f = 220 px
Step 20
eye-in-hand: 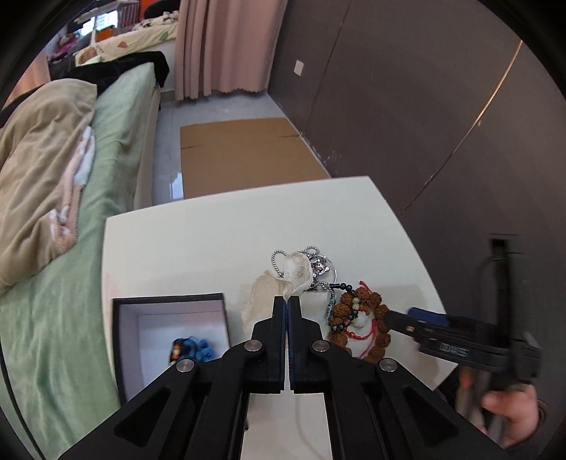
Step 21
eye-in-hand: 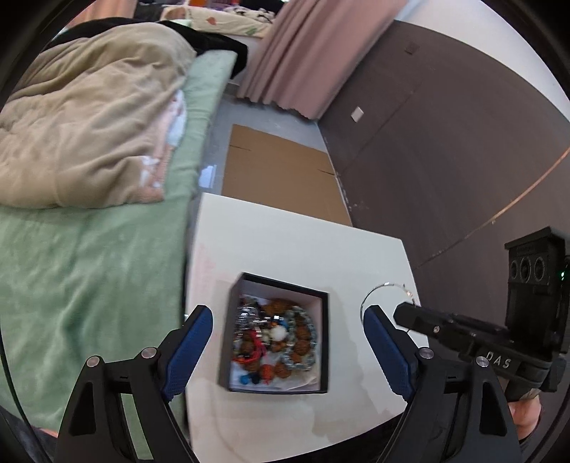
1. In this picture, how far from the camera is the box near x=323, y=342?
That's 223 millimeters.
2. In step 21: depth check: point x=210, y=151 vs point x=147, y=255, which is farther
Point x=210, y=151, I'd say.
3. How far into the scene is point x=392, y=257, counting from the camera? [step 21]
Its depth is about 437 millimeters.
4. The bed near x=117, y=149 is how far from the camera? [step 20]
334 millimeters from the camera.
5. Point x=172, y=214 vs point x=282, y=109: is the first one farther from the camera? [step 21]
no
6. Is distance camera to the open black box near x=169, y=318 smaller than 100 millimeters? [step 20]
no
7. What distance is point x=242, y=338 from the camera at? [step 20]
Estimated at 208 millimeters.
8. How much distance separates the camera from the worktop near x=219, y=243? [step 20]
255 millimeters or so.
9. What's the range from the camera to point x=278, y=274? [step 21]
About 302 millimeters from the camera.
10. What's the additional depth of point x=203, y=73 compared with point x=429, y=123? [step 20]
Close to 556 millimeters.
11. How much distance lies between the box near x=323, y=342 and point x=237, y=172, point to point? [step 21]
Best guess: 940 millimeters.
